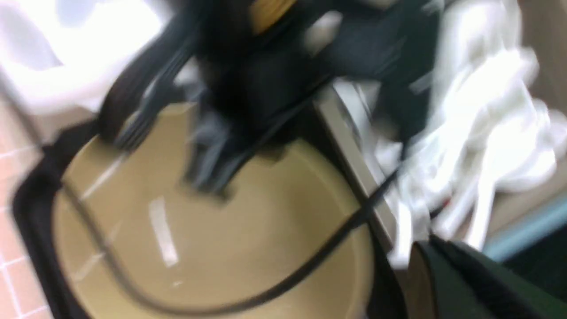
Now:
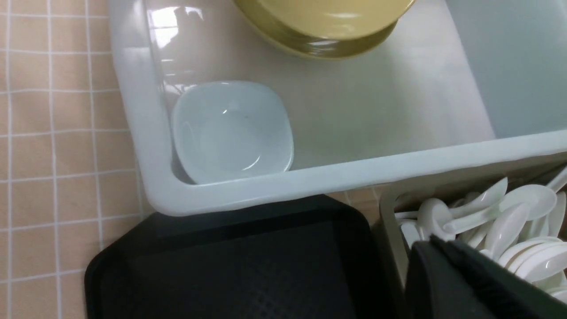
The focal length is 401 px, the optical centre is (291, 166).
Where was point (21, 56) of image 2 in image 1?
out of view
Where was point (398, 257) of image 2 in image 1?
[330, 118]
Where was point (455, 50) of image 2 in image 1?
out of view
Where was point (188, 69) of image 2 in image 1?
out of view
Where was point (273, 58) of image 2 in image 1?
out of view
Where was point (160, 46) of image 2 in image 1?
out of view
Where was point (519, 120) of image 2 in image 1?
out of view
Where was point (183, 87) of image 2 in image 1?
out of view
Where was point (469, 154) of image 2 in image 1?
out of view
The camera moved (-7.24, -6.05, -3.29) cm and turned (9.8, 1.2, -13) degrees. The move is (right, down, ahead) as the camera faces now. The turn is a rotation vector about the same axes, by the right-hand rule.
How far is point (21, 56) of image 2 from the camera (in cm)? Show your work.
Match in image 1: out of view, so can't triangulate
Depth by eye ~ 43.0 cm
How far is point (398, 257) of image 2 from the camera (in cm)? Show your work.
Match in image 1: (330, 118)
Lens distortion: small
Corrected for the turn = (330, 118) rotated by (-9.8, -1.2, 13) degrees = (323, 195)
Shift in x = 323 - 398 = -75 px
Pixels from centre = 323 - 291 = 32 px
Depth = (focal length * move right - pixels from centre * move ahead) / shift = (401 * (-7.24) - 32 * (-3.29)) / (-75) = (-2903.24 - (-105.28)) / (-75) = -2797.96 / (-75) = 37.3 cm
